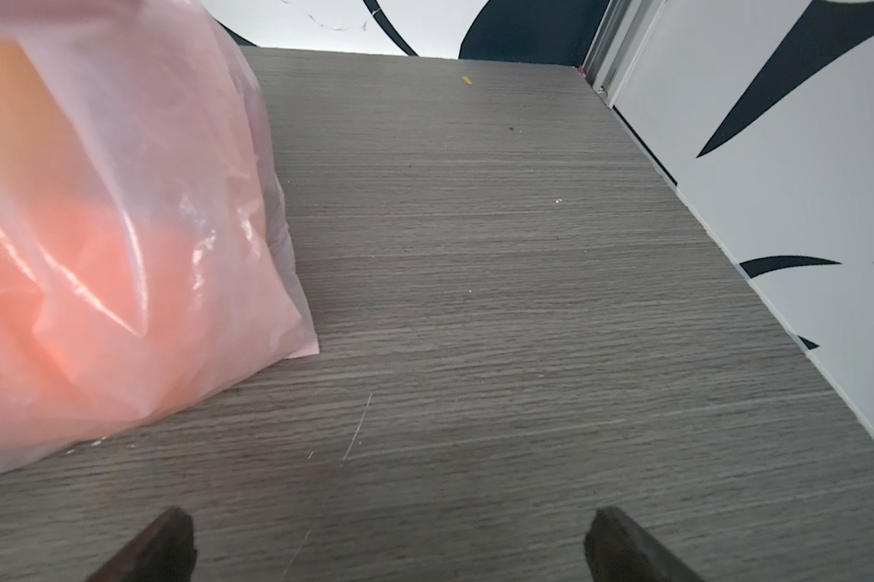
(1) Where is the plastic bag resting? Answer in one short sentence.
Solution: It is resting on a grey, wood-look surface beside white panels with dark shapes on them.
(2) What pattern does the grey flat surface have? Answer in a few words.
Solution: Fine wood-grain streaks
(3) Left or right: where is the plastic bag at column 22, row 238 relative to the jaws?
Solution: left
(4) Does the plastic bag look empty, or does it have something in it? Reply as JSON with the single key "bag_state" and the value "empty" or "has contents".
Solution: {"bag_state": "has contents"}
